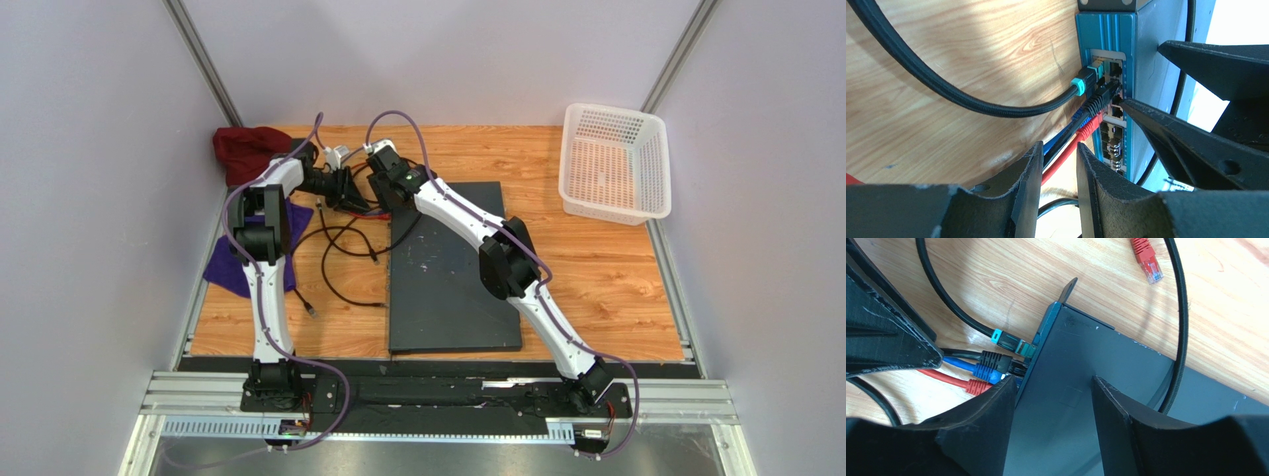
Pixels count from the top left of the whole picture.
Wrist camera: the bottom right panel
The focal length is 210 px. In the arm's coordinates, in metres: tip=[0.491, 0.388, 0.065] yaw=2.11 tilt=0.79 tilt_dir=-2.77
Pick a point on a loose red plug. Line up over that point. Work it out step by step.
Loose red plug: pixel (1146, 255)
Where the gripper would land: (1053, 381)
Offset right in the picture ≈ 0.084 m
Offset up in the picture ≈ 0.098 m
Picture right, in the arm's axes = (cos(yaw), sin(yaw)) = (cos(2.11), sin(2.11)) = (-0.513, 0.858)
Picture up, in the arm's axes = (-sin(yaw), cos(yaw)) = (-0.858, -0.513)
Move = offset right · picture right + offset up · picture up = 0.084 · (-0.513, 0.858) + 0.098 · (-0.858, -0.513) = (-0.127, 0.022) m
New position = tip + move = (0.491, 0.388) + (-0.127, 0.022) = (0.364, 0.410) m
Length of the move = √((-0.127)² + 0.022²) = 0.129 m
Lined up already (within 0.02 m)? 0.129 ≥ 0.02, so no
